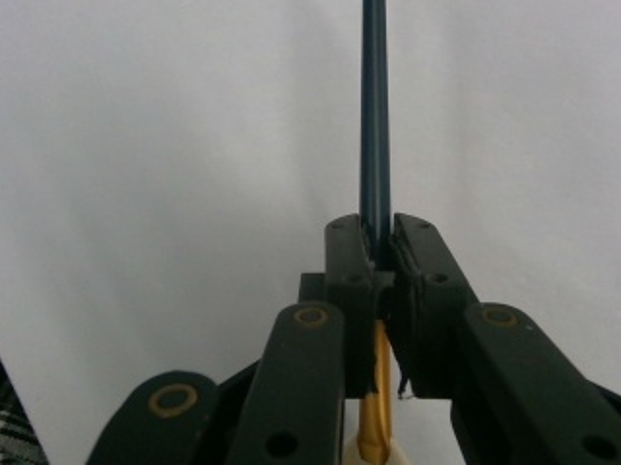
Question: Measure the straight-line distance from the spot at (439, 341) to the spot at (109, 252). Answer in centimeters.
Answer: 13.2 centimeters.

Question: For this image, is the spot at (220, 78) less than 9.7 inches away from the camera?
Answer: Yes.

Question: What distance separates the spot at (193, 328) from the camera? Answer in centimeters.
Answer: 15.5 centimeters.

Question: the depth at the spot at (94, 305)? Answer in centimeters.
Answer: 16.0 centimeters.

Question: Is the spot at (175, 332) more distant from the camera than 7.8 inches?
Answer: No.

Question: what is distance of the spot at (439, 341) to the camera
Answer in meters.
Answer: 0.072 meters.

